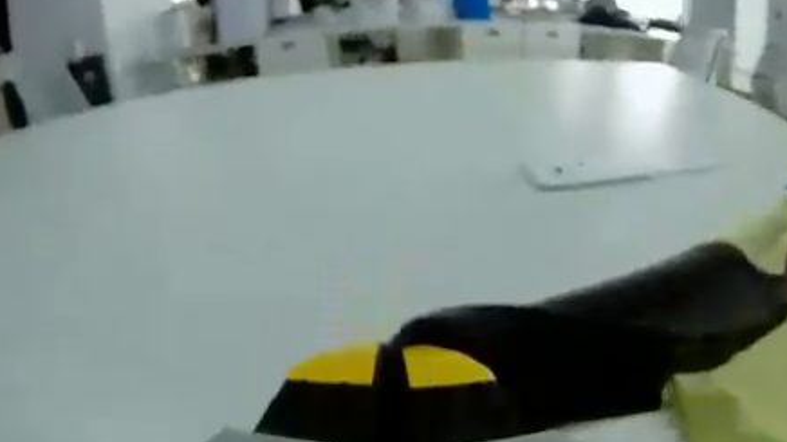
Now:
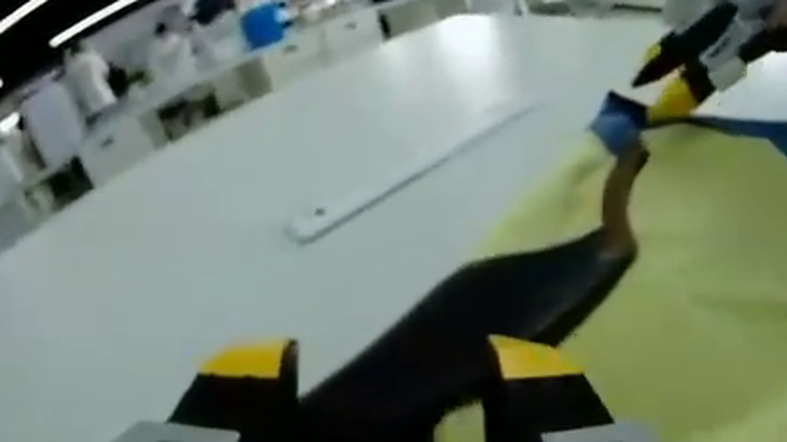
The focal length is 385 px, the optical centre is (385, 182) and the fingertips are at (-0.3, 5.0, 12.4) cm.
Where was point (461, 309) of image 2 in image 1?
[708, 275]
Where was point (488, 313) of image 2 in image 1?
[716, 289]
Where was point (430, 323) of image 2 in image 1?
[680, 277]
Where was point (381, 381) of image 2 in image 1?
[633, 310]
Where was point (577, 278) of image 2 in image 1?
[768, 298]
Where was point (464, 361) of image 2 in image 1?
[700, 318]
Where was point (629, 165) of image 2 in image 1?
out of view
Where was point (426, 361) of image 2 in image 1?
[669, 306]
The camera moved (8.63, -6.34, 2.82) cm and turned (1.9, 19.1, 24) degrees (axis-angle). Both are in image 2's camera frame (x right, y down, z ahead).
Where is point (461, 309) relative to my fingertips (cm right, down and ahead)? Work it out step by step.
In image 1: (708, 275)
Lens distortion: too large to triangulate
Depth ≈ 17.6 cm
Right of the camera ≈ 3.7 cm
Down from the camera ≈ 6.1 cm
Offset = (right, down, depth) − fingertips = (3.7, 6.1, 17.6) − (-0.3, 5.0, 12.4) = (4.0, 1.1, 5.2) cm
Would closing now pinch that exact spot? no
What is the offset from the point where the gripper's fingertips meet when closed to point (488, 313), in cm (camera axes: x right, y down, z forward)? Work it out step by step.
In image 1: (716, 289)
Lens distortion: too large to triangulate
Depth ≈ 17.0 cm
Right of the camera ≈ 4.9 cm
Down from the camera ≈ 6.2 cm
Offset = (right, down, depth) − fingertips = (4.9, 6.2, 17.0) − (-0.3, 5.0, 12.4) = (5.2, 1.2, 4.6) cm
Would closing now pinch that exact spot? no
